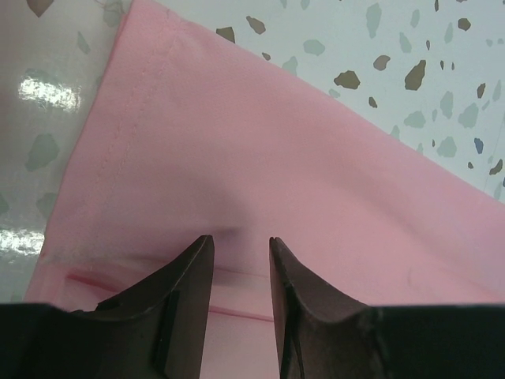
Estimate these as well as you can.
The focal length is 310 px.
Where does the pink cloth near (260,142) sit, left or right, with respect to the gripper?
A. left
B. right
B. right
What's the approach distance from the fingertips to the pink cloth near (260,142)?
A. 3 cm
B. 5 cm
B. 5 cm
